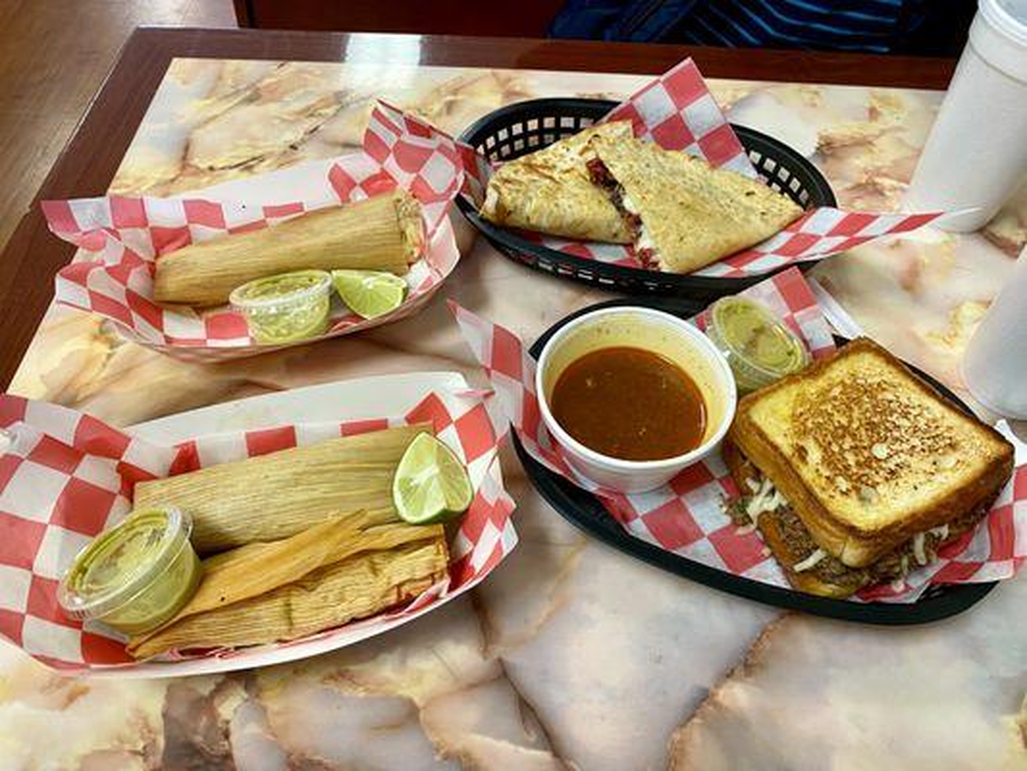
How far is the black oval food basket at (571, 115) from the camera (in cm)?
59.5
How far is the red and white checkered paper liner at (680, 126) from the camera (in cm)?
58.2
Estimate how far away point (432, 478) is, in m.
0.404
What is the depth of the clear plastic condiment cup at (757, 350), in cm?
46.9
